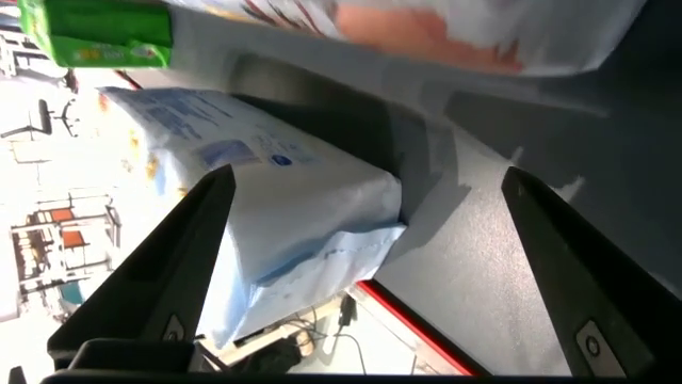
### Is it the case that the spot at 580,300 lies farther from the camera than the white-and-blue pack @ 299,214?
no

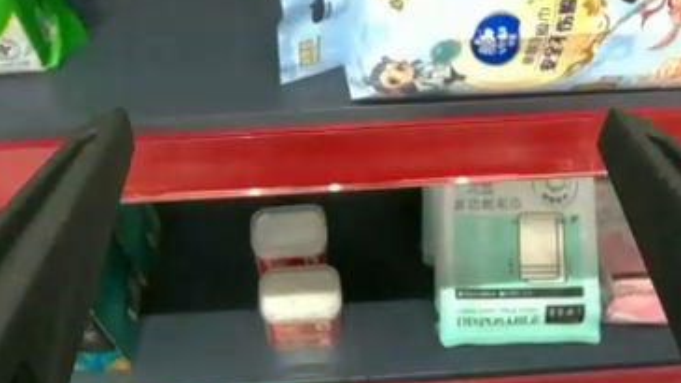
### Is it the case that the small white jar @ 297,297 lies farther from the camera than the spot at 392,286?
no

